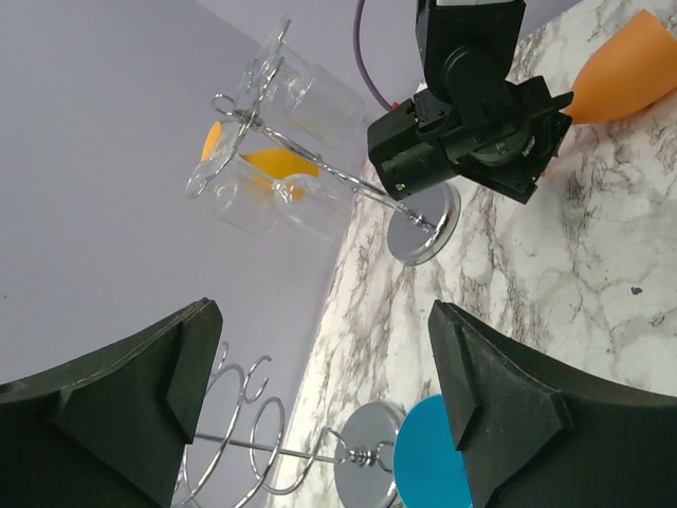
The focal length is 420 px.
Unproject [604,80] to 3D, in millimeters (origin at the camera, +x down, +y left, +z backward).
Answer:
(-181, -267, -416)

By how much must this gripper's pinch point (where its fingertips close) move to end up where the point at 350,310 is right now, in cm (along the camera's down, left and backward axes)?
(7.5, -2.3, -61.5)

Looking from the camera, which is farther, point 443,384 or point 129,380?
point 443,384

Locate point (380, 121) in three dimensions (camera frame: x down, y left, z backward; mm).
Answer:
(-119, -33, -358)

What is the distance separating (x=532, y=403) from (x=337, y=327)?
71.2 centimetres

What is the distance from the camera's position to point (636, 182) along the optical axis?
1.372ft

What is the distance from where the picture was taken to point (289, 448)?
744mm

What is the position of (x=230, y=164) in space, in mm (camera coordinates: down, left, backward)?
(-114, 135, -500)

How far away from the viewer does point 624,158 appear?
0.438 metres

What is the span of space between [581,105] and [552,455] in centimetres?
48.1

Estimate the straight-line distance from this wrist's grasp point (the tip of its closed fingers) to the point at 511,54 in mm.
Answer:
230

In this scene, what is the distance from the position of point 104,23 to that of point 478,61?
72.9 cm

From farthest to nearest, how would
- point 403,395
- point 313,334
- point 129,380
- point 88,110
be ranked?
1. point 313,334
2. point 88,110
3. point 403,395
4. point 129,380

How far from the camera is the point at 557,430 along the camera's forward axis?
64 mm

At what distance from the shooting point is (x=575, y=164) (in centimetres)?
48.6

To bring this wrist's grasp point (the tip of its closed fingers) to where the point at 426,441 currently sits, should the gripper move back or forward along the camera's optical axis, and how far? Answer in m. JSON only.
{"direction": "forward", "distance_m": 0.164}

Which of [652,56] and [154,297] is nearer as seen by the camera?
[652,56]

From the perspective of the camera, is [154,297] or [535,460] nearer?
[535,460]

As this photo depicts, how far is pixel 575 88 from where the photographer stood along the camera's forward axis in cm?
44.5

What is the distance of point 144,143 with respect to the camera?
71.9 centimetres

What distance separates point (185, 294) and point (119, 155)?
261 mm

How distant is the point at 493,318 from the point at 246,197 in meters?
0.339

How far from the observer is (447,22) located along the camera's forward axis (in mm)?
254

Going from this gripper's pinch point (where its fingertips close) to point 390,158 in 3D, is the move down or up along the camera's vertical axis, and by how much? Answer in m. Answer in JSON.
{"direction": "up", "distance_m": 0.104}

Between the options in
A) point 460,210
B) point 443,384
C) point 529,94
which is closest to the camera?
point 443,384

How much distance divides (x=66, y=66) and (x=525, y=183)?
72.4 centimetres

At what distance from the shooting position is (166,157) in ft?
2.422
